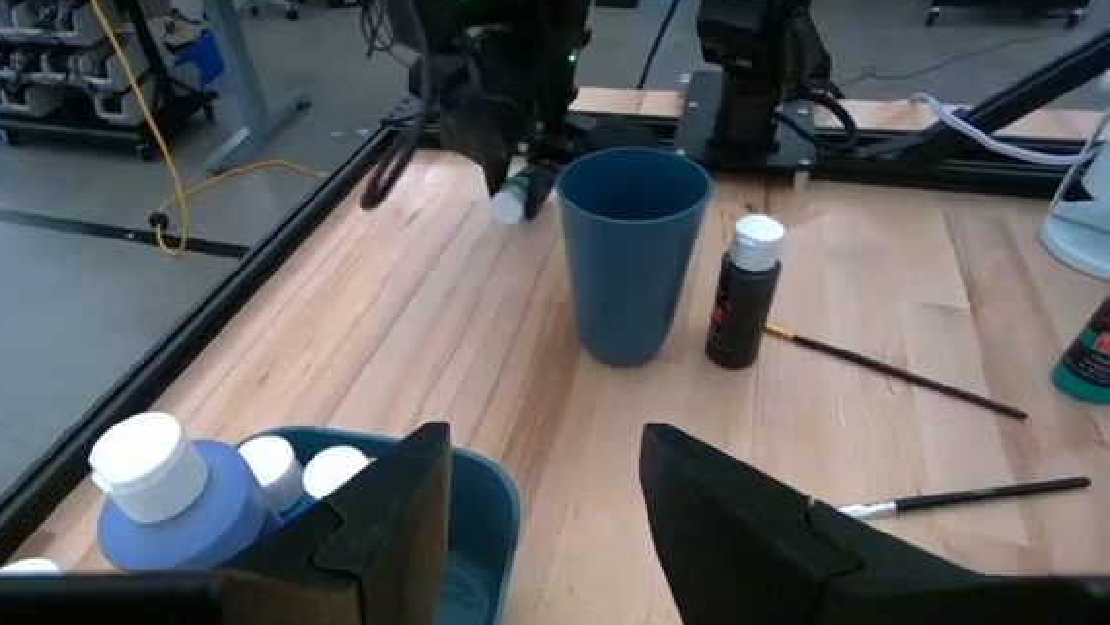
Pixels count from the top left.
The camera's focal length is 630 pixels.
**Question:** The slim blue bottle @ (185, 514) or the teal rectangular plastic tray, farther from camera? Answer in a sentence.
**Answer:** The teal rectangular plastic tray is the more distant one.

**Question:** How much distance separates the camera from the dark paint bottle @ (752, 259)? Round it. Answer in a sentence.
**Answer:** I'd estimate 14 inches.

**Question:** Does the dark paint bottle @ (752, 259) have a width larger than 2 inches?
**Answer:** no

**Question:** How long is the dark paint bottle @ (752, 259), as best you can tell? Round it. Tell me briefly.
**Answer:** 4 inches.

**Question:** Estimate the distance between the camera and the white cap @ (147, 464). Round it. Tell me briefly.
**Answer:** Looks like 7 inches.

